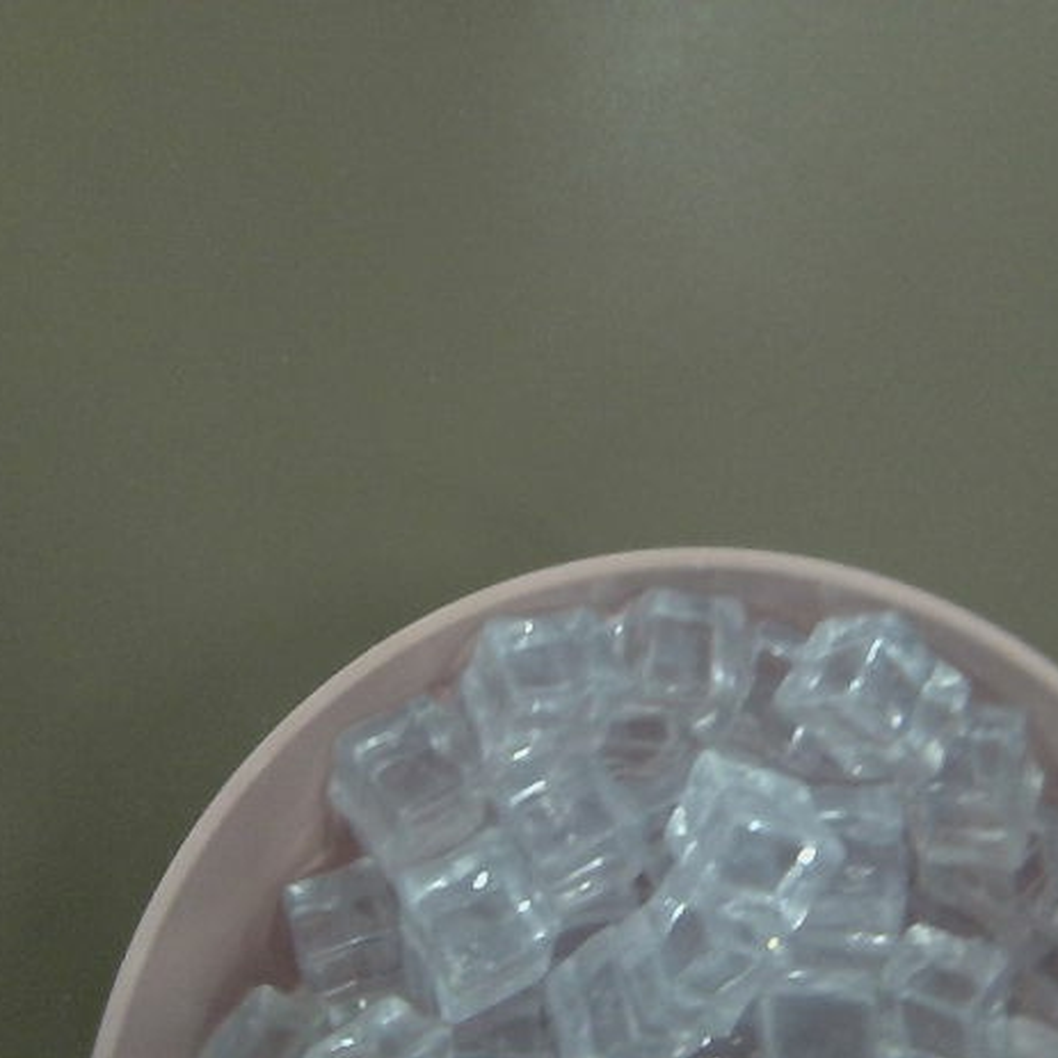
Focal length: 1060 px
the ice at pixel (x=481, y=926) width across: 2.5 cm.
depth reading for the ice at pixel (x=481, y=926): 19.9 cm.
